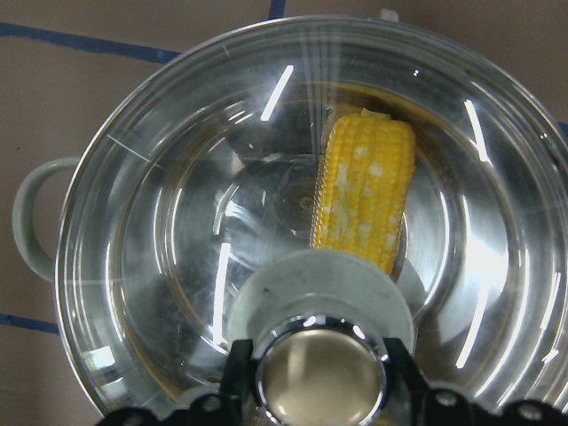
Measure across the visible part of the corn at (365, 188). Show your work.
Real span ≈ 4.9 cm
Edge pixels: (320, 179), (405, 197)
Span in pixels = √((405 - 320)² + (197 - 179)²) = 87 px
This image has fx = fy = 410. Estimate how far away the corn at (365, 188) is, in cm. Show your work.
Depth = focal length × real span / span in pixels = 410 × 4.9 / 87 = 23.1 cm
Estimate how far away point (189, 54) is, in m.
0.18
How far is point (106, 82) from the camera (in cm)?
30.9
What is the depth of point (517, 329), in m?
0.21
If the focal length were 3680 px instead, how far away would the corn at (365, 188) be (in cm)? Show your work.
Depth = focal length × real span / span in pixels = 3680 × 4.9 / 87 = 207.3 cm
